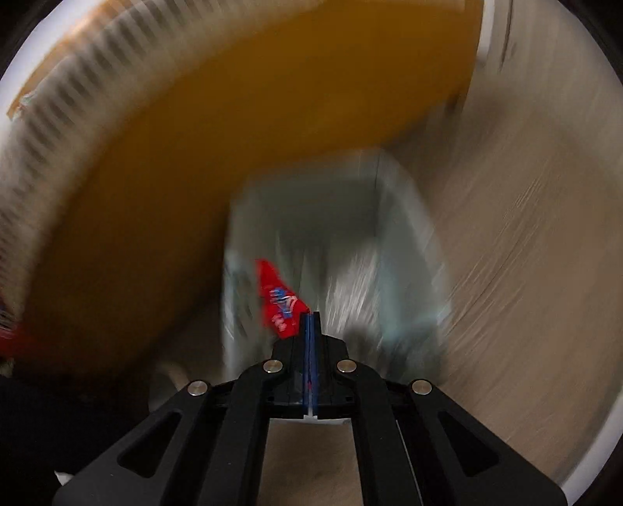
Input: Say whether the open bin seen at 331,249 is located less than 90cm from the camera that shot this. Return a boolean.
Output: True
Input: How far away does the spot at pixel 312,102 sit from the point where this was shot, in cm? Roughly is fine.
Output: About 24cm.
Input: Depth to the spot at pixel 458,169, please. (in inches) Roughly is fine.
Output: The camera is 17in from the spot at pixel 458,169.
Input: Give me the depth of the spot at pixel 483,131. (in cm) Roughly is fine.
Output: I'd estimate 46cm.
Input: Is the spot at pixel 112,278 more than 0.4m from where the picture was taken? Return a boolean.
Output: False
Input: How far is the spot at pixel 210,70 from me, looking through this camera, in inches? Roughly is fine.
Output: I'd estimate 6in.
